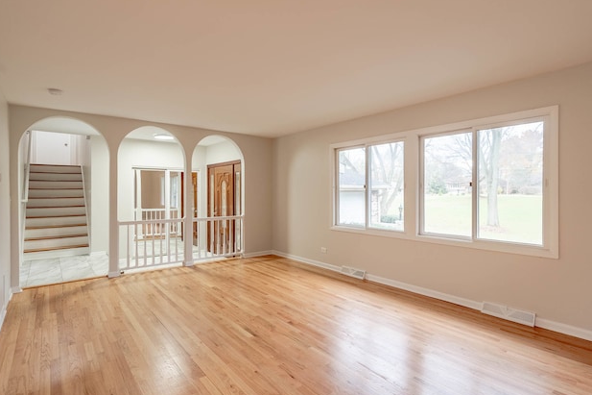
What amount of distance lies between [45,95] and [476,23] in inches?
177

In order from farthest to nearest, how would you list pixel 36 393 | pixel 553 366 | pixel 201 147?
pixel 201 147
pixel 553 366
pixel 36 393

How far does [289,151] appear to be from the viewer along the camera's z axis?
628 cm

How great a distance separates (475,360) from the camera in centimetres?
247

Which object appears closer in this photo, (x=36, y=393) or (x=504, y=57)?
(x=36, y=393)

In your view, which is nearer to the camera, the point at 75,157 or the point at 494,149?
the point at 494,149

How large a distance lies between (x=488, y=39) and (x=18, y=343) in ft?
15.0

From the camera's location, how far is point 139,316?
3.31 meters

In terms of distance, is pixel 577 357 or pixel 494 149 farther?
pixel 494 149

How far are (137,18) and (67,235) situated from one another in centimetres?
614

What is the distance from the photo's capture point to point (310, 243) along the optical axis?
19.1 feet

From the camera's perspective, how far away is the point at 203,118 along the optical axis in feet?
16.3

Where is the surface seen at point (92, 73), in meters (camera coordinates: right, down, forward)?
(-1.99, -1.21, 3.08)

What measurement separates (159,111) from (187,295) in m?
2.56

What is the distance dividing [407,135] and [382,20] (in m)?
2.30

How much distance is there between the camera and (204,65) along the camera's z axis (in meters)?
2.92

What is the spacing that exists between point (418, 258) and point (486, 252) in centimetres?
82

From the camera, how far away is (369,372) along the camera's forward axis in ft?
7.52

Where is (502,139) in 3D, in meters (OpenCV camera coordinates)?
(2.24, -0.62, 3.47)

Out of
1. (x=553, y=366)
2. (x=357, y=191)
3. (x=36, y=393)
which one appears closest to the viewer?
(x=36, y=393)

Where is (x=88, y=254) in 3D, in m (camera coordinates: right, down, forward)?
(-4.31, 1.18, 6.55)

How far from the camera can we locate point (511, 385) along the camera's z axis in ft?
7.04

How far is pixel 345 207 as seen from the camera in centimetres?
529
